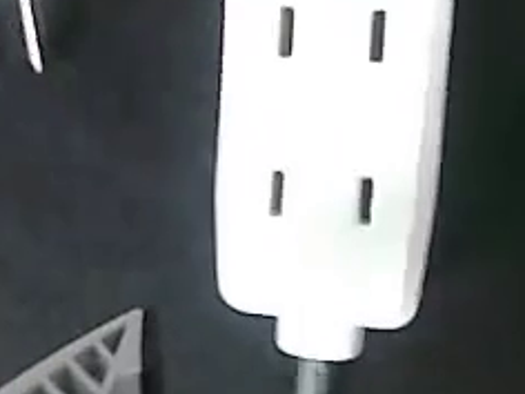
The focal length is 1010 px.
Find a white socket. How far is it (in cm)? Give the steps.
Pixel: (337, 141)
Edge pixels: (216, 152), (438, 166)
Size in the image = √((438 − 216)² + (166 − 152)²) = 222 px
Real size ≈ 3.0 cm
Depth = focal length × real size / size in the image = 1010 × 3.0 / 222 = 13.6 cm
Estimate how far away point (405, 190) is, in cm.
13.5
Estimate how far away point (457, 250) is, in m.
0.152
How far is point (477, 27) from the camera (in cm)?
14.6
